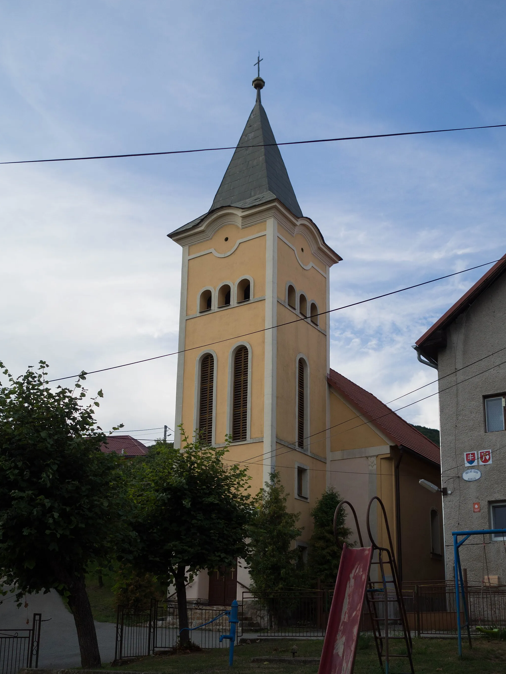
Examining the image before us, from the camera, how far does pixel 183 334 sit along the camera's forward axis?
107ft

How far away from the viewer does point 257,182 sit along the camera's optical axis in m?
33.7

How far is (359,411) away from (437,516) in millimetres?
6380

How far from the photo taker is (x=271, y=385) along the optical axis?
94.2 feet

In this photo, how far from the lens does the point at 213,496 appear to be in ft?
62.8

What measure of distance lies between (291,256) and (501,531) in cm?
1965

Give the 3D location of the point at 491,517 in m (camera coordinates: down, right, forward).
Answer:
(4.92, 6.48, 21.29)

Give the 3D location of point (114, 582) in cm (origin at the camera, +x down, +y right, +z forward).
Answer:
(1075, -604, 3423)

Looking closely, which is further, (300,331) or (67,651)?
(300,331)

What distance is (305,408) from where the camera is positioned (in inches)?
1216

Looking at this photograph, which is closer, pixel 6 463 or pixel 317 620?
pixel 6 463

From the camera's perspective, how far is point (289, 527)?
25.2 metres

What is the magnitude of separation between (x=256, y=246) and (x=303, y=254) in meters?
2.73

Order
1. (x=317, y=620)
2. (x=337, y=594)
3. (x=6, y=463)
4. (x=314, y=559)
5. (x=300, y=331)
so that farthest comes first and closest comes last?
(x=300, y=331) → (x=314, y=559) → (x=317, y=620) → (x=6, y=463) → (x=337, y=594)

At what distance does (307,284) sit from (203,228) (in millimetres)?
4985

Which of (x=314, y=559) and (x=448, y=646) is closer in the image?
(x=448, y=646)

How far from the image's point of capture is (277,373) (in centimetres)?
2927

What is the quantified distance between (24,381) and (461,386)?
12361 mm

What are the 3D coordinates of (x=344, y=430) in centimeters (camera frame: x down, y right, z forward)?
(375, 364, 3128)

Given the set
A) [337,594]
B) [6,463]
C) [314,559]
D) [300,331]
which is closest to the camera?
[337,594]

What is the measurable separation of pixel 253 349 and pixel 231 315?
2063mm

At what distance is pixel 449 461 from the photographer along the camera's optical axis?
22.1 metres

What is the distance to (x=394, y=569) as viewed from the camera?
1163 cm
